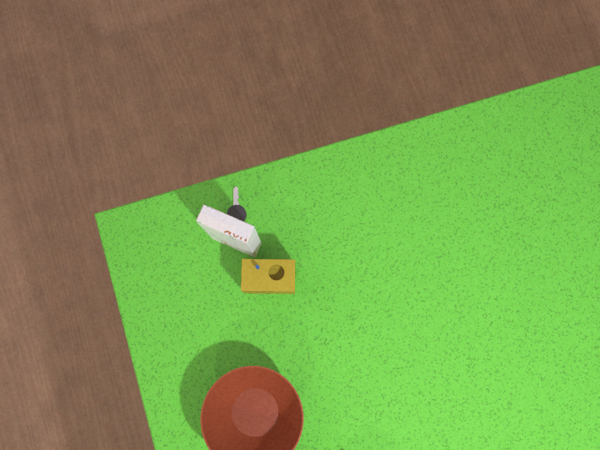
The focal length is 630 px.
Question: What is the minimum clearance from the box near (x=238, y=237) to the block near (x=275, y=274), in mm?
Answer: 8 mm

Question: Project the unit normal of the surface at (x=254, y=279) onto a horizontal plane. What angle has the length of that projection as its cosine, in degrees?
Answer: 90 deg

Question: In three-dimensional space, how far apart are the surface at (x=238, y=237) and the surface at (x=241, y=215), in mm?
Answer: 148 mm

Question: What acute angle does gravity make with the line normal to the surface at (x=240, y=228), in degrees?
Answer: 0 deg

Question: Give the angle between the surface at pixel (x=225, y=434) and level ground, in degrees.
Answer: 55 deg

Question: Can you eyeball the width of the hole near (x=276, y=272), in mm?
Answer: 19 mm

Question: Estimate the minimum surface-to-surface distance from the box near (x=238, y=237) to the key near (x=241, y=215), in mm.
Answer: 9 mm

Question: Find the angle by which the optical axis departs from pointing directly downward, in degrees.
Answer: 9 deg

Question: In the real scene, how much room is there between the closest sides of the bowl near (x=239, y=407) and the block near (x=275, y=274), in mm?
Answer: 88 mm

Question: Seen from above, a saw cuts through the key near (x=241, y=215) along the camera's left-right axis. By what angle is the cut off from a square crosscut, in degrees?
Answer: 20 deg

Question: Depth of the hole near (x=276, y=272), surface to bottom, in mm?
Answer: 13 mm

